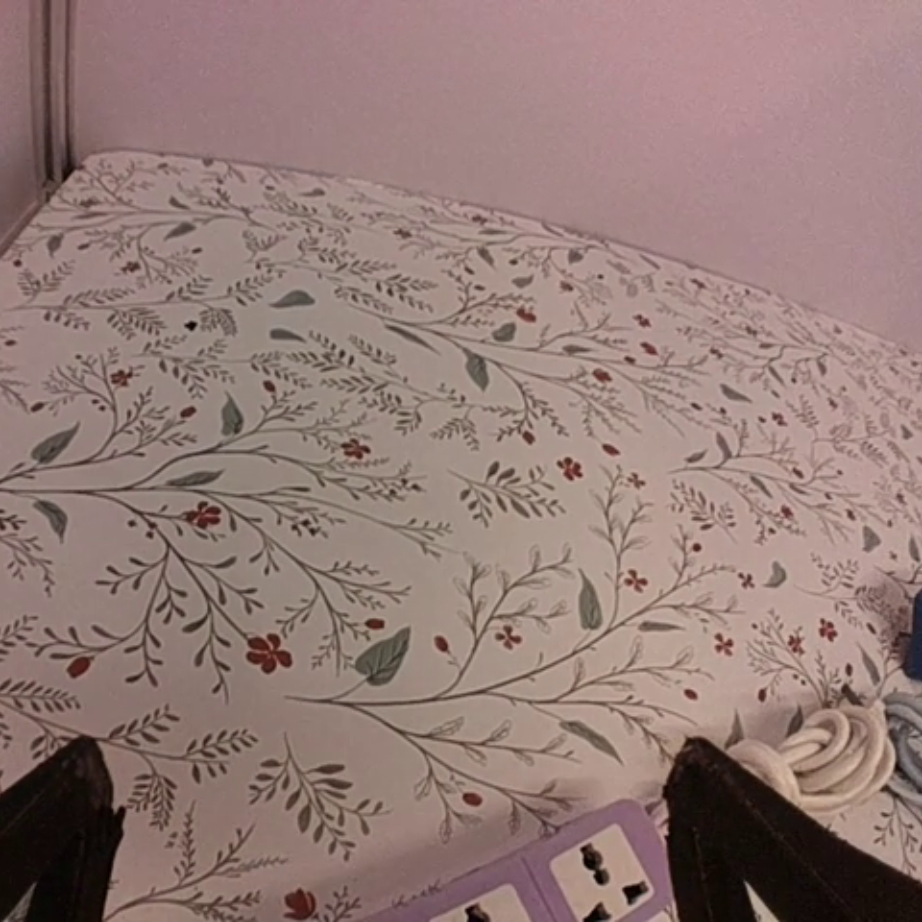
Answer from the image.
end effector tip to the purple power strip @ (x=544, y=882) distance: 15 centimeters
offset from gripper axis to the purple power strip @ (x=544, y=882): right by 5 centimeters and down by 13 centimeters
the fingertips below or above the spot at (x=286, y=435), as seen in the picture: below
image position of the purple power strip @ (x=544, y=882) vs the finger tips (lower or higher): lower
